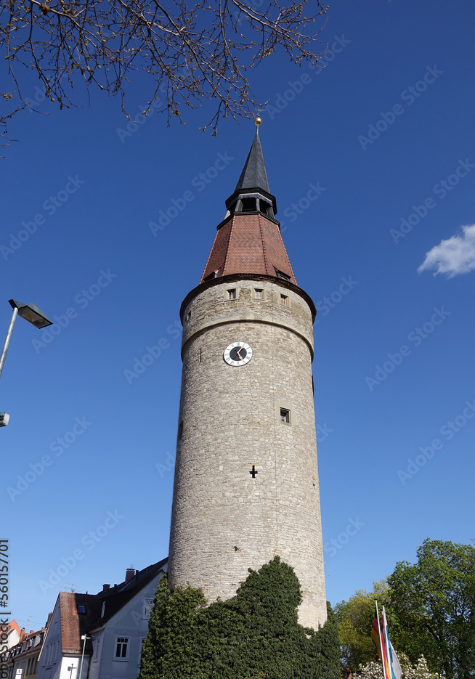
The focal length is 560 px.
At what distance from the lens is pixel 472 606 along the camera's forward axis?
3160 cm

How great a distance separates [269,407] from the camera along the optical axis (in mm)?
20086

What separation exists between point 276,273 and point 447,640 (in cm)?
2365

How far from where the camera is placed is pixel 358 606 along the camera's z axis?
145ft

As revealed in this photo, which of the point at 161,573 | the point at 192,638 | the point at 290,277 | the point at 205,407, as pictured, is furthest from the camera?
the point at 161,573

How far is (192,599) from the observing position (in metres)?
17.3

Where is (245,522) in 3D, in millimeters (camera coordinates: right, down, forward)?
(270, 5905, 18020)

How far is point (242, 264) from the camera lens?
24.2 meters

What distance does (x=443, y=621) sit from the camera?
1258 inches

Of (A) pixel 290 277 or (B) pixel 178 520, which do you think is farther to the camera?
(A) pixel 290 277

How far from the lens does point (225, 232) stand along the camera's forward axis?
27354mm

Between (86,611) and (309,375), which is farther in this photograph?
(86,611)

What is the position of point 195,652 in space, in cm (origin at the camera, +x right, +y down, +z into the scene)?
(-123, 924, 1647)

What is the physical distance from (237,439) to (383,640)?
8771 millimetres

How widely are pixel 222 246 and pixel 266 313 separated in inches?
222

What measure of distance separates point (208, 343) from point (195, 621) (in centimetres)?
986

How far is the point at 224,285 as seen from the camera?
23.0m

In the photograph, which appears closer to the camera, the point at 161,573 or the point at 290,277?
the point at 290,277

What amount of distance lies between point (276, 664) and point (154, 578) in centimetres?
1773

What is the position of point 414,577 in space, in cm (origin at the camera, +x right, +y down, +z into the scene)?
(1076, 1449, 3390)

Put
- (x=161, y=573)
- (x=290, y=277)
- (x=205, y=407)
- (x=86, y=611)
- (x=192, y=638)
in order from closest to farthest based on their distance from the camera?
(x=192, y=638)
(x=205, y=407)
(x=290, y=277)
(x=161, y=573)
(x=86, y=611)

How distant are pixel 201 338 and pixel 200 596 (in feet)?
31.4

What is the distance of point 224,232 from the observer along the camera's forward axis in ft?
89.9
